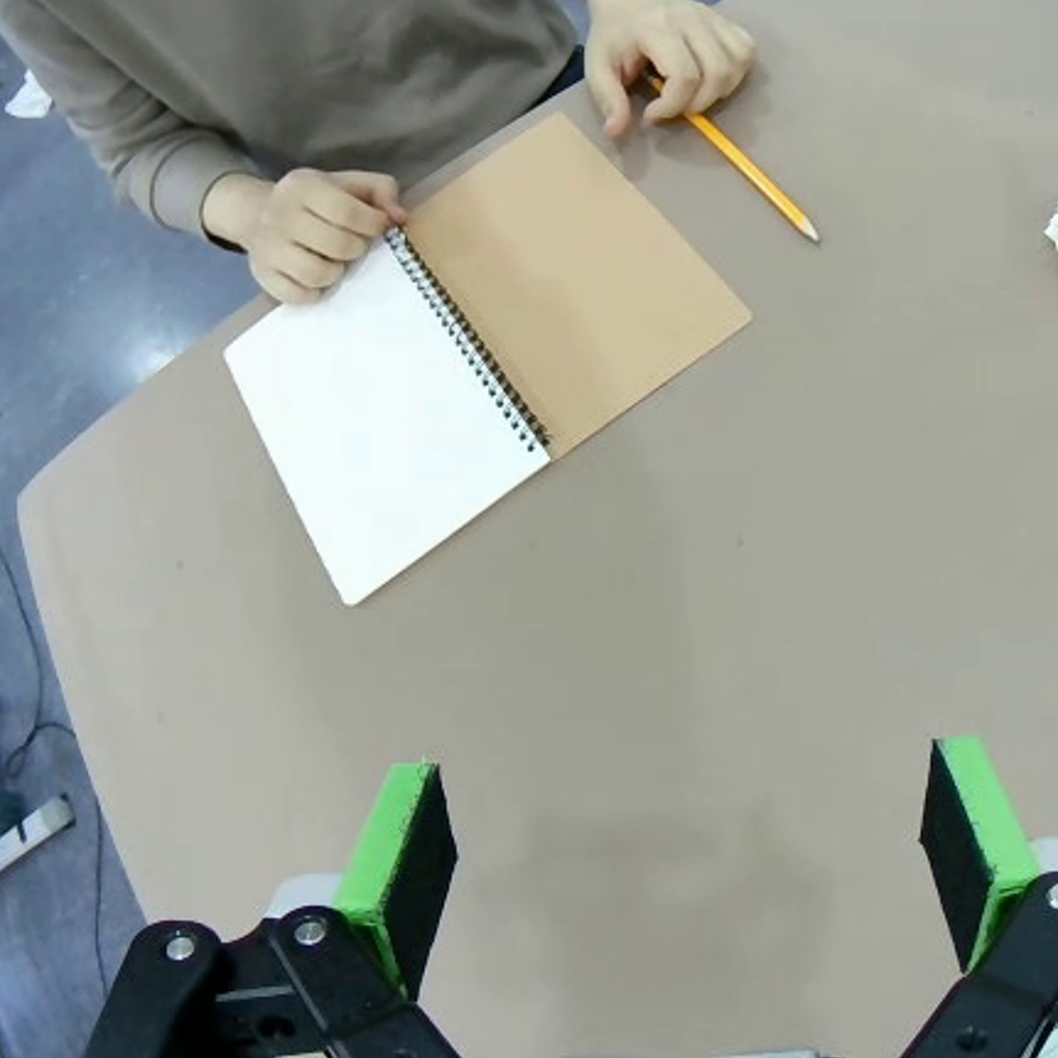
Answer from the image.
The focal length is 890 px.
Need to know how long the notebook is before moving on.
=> Approx. 276 millimeters
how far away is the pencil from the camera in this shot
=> Approx. 511 millimeters
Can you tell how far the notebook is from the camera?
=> Approx. 512 millimeters
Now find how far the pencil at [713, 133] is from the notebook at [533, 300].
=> Approx. 151 millimeters
